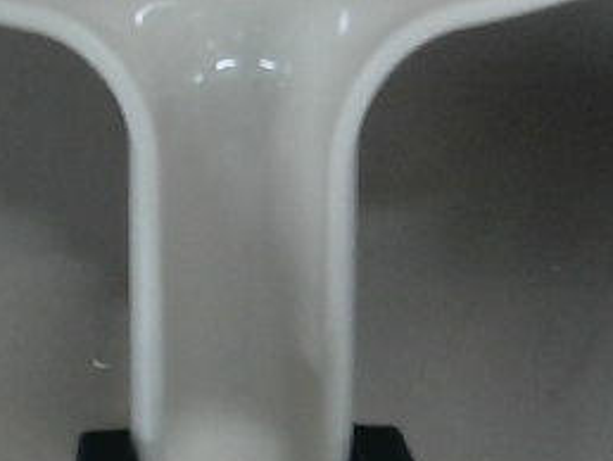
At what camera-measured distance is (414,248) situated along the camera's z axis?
0.738 ft

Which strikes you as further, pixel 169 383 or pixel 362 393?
pixel 362 393

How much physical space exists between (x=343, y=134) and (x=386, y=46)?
0.045ft

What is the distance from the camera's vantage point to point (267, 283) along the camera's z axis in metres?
0.165

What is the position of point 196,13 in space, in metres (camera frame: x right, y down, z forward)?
(-0.016, -0.032, 0.163)

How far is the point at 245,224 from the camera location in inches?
6.47

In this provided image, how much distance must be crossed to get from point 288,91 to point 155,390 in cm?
4.8

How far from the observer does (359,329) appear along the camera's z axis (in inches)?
9.01

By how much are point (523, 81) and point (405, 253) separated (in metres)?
0.040

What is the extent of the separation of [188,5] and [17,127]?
0.209 feet

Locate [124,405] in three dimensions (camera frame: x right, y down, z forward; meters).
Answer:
(-0.038, 0.037, 0.230)

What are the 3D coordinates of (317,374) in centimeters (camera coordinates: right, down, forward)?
(0.1, 2.1, 16.6)

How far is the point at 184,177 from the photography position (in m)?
0.162

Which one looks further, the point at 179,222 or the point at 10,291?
the point at 10,291

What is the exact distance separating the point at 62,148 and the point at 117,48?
0.060 meters

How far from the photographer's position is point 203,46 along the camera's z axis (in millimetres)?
163

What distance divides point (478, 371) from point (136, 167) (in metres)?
0.101

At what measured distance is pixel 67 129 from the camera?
0.698 ft

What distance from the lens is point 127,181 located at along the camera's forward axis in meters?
0.216

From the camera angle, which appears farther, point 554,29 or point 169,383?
point 554,29

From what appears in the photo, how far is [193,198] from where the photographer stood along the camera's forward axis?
16.3cm
